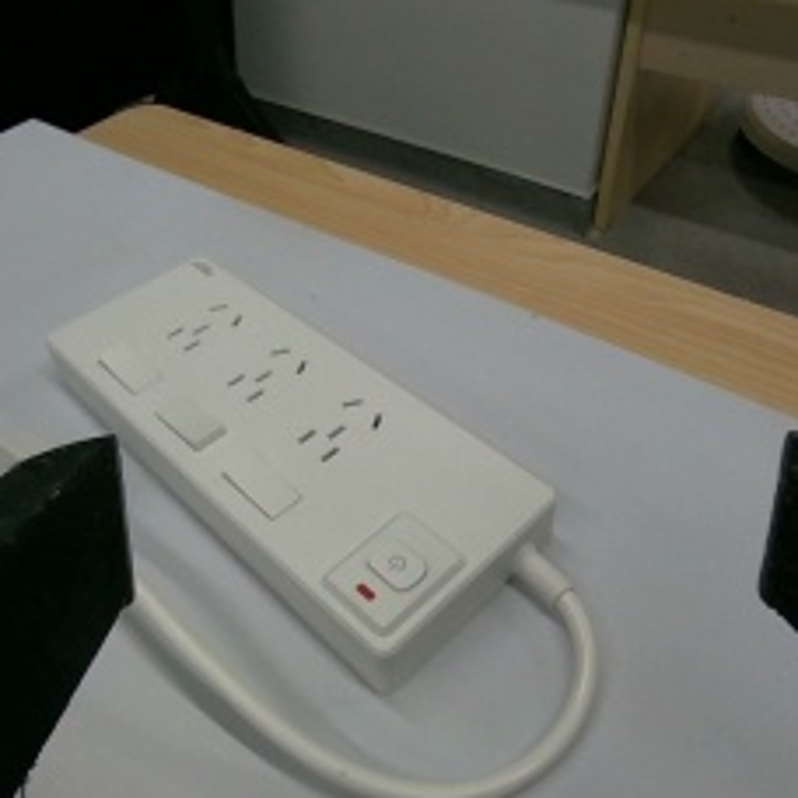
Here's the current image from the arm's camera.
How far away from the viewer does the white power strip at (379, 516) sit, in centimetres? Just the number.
26
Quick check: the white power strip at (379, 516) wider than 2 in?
Yes
